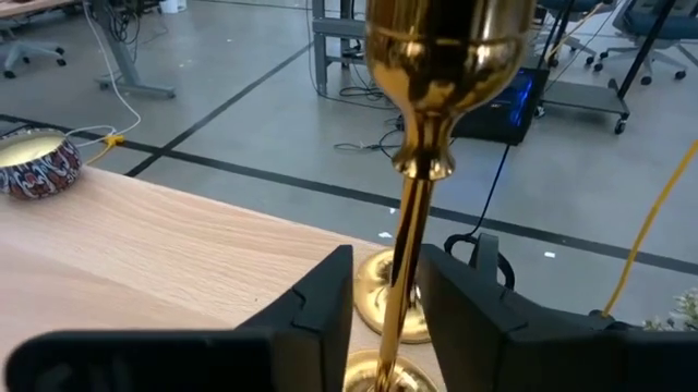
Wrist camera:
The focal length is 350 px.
1. In this wrist-cam shot, should you move up or down to point straight at the shiny brass round-based candlestick holder at [372, 279]? Return JSON.
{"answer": "down"}
2. How far left or right of the fingertips is the patterned bowl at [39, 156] in cm? Return JSON. Count right as positive.
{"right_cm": -24.8}
3. Need depth of the shiny brass round-based candlestick holder at [372, 279] from the camera. Give it in cm. Return JSON.
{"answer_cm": 21.7}
